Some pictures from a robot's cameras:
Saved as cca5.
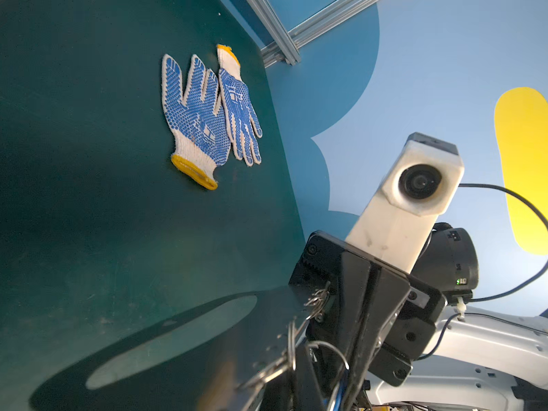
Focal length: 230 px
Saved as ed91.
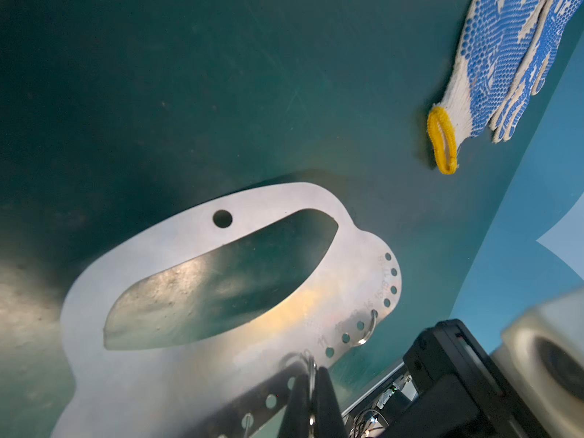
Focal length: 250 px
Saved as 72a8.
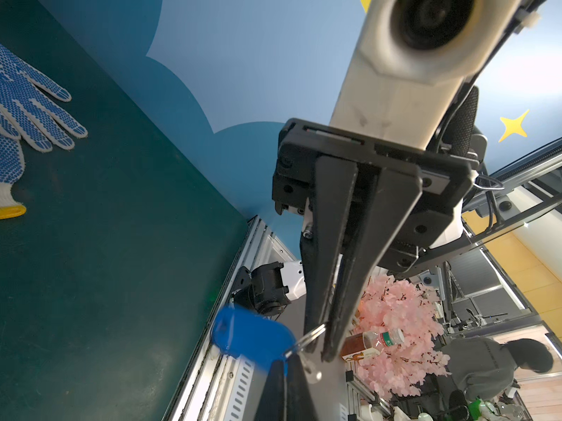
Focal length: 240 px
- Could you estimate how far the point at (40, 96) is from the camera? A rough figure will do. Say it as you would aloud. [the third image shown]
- Forty-two centimetres
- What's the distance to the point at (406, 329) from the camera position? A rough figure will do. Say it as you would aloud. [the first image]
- Fifteen centimetres
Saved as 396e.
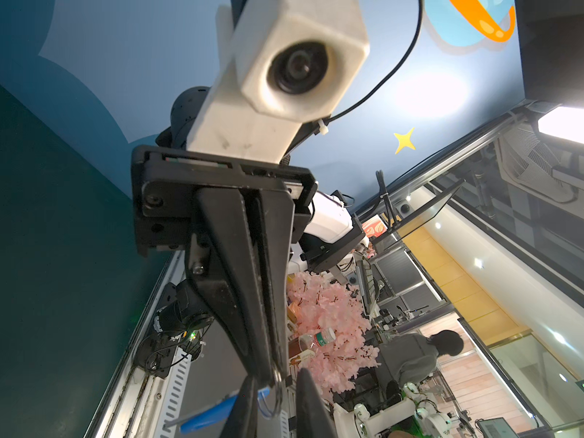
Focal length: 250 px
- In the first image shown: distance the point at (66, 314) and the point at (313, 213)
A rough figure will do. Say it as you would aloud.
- Sixty centimetres
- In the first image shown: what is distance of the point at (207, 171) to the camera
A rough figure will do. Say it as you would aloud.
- Thirty-six centimetres
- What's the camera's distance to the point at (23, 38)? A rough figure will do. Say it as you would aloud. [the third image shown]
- Forty-six centimetres
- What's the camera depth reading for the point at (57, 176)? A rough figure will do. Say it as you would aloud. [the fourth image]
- Forty-eight centimetres
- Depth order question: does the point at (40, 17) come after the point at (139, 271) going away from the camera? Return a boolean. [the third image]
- True
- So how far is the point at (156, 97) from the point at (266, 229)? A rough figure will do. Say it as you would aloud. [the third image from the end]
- Seven centimetres
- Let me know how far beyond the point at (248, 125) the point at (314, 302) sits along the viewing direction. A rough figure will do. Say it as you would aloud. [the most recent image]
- Ninety-one centimetres
